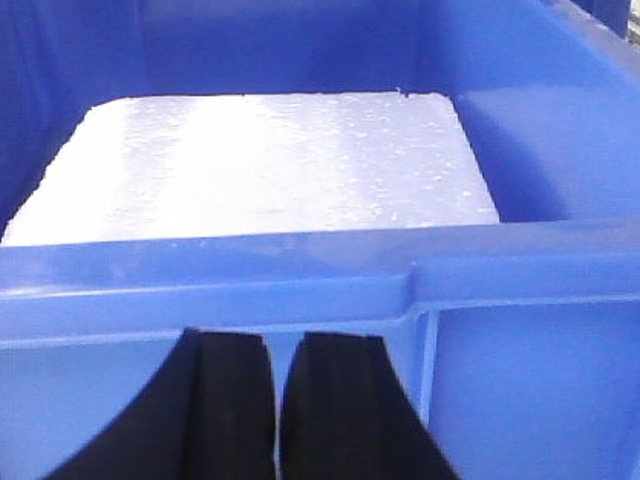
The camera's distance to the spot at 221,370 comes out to 10 cm.
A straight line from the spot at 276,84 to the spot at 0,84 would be 22 cm long.
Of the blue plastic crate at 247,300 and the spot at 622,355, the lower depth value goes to the blue plastic crate at 247,300.
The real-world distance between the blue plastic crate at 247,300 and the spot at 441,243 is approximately 5 cm.
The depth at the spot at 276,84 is 64 cm.
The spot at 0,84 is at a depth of 52 cm.
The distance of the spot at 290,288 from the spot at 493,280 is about 5 cm.
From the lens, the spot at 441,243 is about 19 cm away.
